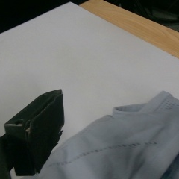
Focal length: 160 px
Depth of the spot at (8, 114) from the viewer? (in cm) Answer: around 29.3 centimeters
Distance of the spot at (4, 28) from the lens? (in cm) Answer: around 59.4 centimeters
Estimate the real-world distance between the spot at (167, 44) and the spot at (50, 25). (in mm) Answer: around 313 millimeters
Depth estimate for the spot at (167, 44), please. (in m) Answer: around 0.342 meters
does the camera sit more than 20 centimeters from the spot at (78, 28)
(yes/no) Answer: yes
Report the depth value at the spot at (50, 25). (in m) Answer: around 0.463 meters
